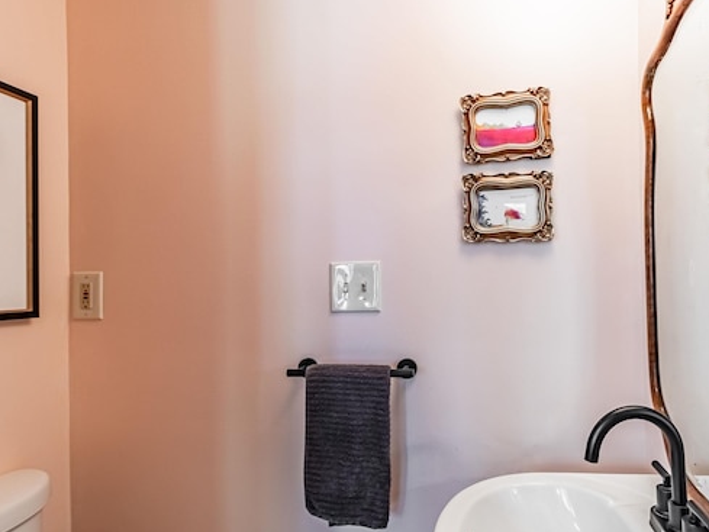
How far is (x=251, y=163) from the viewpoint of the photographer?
106cm

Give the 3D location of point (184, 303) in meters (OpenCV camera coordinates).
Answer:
(-0.43, 0.10, 1.08)

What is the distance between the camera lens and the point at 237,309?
1054 mm

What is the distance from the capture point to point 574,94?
95cm

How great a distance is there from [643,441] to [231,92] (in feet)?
4.09

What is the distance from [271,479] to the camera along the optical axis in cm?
103

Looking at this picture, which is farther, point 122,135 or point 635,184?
point 122,135

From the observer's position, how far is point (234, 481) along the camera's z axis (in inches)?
41.1

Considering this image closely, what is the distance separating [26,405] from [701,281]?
1.45 metres

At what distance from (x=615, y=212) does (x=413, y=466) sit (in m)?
0.73

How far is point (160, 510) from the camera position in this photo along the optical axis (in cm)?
108

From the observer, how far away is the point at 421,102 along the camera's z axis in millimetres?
1005

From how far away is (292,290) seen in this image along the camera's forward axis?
1039 millimetres

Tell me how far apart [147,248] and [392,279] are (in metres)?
0.63

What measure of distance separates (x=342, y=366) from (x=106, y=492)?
74 cm

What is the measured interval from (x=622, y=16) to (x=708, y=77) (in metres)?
0.32

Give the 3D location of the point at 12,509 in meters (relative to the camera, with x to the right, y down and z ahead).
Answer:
(-0.68, 0.49, 0.84)

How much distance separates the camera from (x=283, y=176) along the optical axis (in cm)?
105

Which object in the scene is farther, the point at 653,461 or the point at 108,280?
the point at 108,280

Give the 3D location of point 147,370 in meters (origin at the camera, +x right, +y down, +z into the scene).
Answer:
(-0.53, 0.27, 1.09)

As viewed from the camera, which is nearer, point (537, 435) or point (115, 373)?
point (537, 435)
